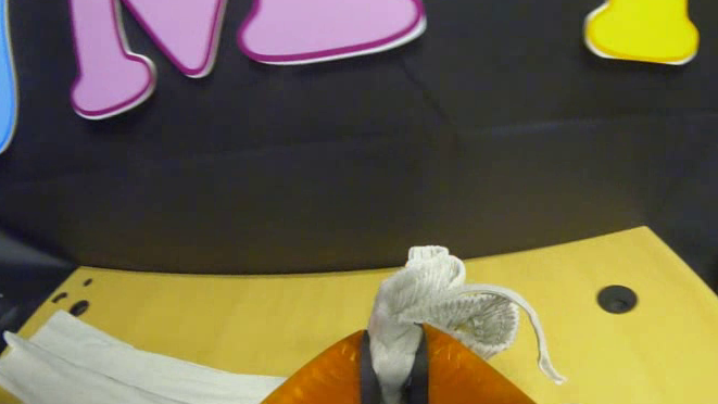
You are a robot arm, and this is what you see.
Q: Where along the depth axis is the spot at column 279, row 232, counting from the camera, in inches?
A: 17 in
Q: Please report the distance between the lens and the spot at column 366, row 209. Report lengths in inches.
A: 16 in
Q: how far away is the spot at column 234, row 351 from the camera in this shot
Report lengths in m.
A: 0.39 m
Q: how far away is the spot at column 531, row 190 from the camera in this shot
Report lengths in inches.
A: 15 in
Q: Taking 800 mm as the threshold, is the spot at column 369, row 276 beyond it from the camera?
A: no
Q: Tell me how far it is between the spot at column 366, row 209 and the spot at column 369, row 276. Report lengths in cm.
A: 13 cm
